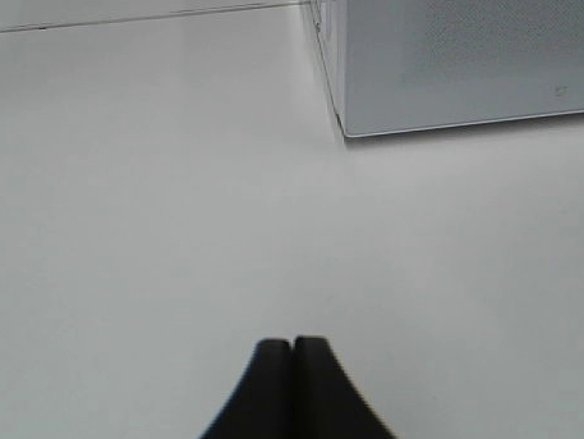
farther item, the spot at pixel (559, 32) vs the spot at pixel (418, 394)	spot at pixel (559, 32)
the spot at pixel (24, 391) distance from viewpoint (m)	0.394
the spot at pixel (419, 126) depth value (m)	0.514
the spot at pixel (247, 91) vs the spot at pixel (546, 201) nearer	spot at pixel (546, 201)
